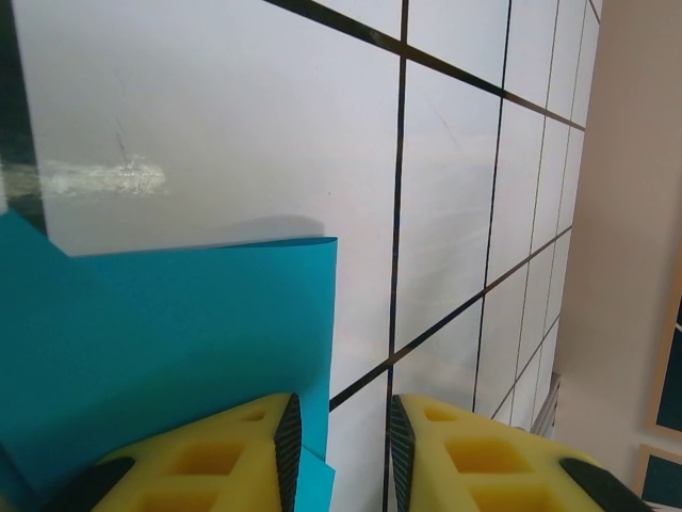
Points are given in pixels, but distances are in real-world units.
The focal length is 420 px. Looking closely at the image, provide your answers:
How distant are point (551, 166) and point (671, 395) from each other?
37.0cm

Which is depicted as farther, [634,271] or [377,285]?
[634,271]

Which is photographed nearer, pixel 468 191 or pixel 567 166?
pixel 468 191

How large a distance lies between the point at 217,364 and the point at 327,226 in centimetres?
4.4

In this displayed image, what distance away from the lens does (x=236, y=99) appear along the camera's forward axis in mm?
79

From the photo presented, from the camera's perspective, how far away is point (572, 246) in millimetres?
512

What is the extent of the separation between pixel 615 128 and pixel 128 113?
53.5 centimetres

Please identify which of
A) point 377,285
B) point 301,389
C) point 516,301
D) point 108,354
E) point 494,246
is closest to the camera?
point 108,354

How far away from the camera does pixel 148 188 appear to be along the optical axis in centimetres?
6.8

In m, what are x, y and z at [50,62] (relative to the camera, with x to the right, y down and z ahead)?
(-0.038, -0.026, 0.055)

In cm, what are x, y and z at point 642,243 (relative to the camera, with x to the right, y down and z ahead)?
(34.3, -1.7, 47.3)

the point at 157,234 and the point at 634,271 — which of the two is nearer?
the point at 157,234

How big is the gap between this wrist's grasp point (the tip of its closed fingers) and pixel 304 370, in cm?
1.5

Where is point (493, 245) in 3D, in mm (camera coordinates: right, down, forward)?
(84, -7, 227)

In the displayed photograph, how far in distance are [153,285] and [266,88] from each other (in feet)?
0.147

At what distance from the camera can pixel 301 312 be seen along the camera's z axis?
98 millimetres

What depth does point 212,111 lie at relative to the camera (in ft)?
0.247

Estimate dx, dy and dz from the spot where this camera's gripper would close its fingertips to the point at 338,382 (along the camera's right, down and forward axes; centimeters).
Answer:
(-0.2, 0.2, 2.8)

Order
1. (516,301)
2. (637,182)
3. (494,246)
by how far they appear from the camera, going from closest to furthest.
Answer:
1. (494,246)
2. (516,301)
3. (637,182)

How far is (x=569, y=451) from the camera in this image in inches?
2.59

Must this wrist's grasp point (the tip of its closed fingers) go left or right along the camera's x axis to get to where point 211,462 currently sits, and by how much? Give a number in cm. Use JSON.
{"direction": "left", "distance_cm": 2.3}

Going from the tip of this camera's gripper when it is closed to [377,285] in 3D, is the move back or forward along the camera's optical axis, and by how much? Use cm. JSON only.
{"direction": "forward", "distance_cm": 3.9}

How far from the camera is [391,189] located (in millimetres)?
131

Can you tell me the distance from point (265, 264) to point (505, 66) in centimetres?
17.4

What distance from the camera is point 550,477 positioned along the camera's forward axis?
0.192 ft

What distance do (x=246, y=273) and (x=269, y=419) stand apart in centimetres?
2.8

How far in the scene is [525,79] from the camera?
0.232 meters
